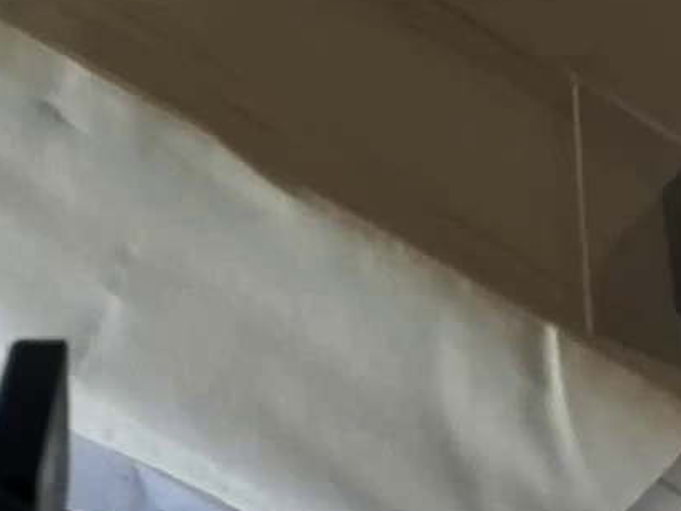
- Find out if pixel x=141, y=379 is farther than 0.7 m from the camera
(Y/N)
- N
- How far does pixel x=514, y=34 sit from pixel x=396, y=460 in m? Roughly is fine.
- 0.19 m
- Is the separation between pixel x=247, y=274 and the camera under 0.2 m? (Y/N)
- N
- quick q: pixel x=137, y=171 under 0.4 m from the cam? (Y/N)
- Y
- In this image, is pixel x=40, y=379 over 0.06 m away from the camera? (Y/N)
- Y
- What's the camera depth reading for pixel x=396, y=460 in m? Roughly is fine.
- 0.30 m
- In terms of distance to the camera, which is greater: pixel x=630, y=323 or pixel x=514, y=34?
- Pixel x=514, y=34
